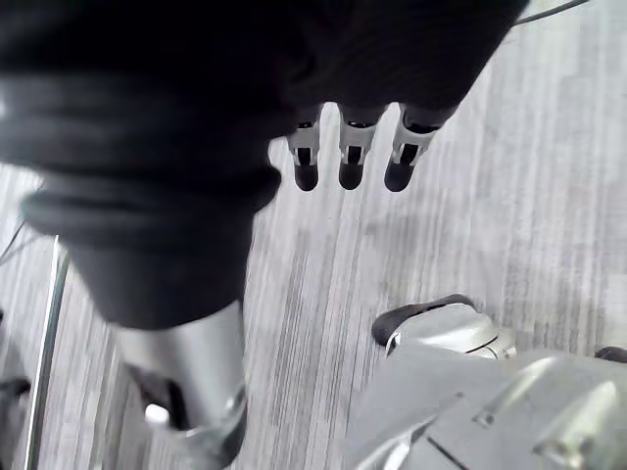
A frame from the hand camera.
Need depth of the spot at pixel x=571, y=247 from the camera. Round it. I'd estimate 50 cm.
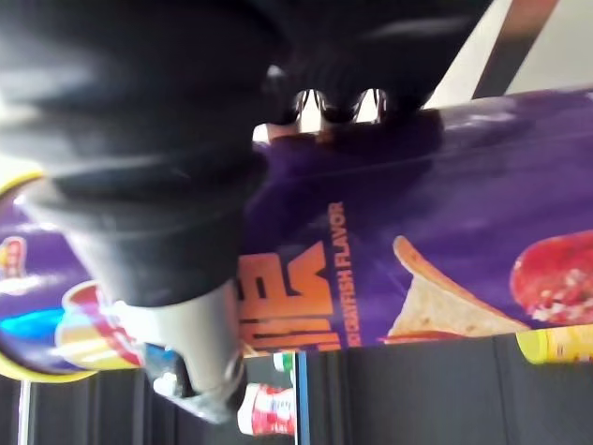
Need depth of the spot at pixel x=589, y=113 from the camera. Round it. I'd estimate 8 cm.
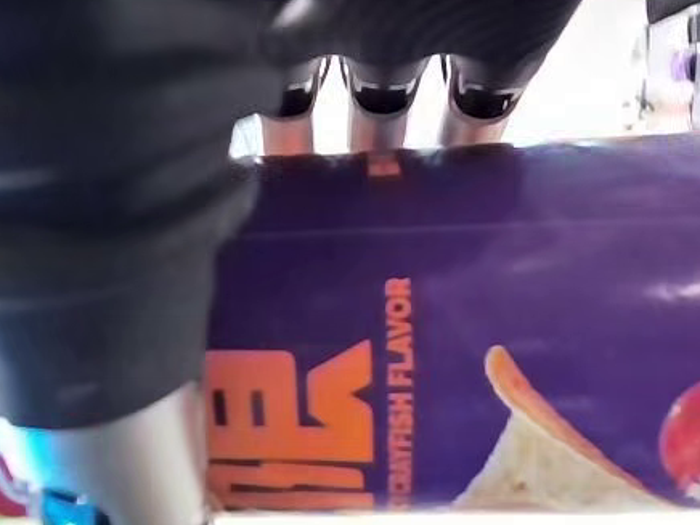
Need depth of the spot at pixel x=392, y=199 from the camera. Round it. I'd estimate 9 cm.
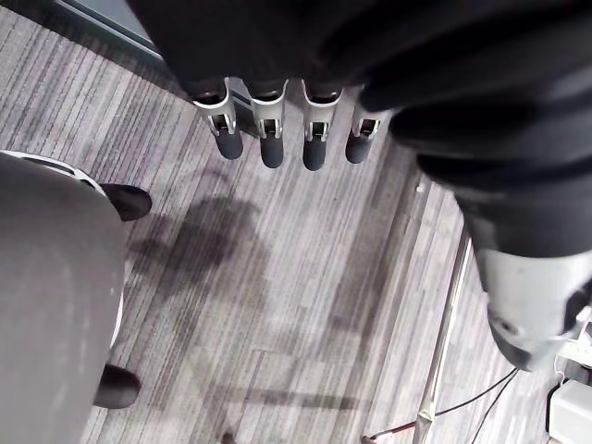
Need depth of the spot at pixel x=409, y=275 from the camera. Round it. I'd estimate 84 cm.
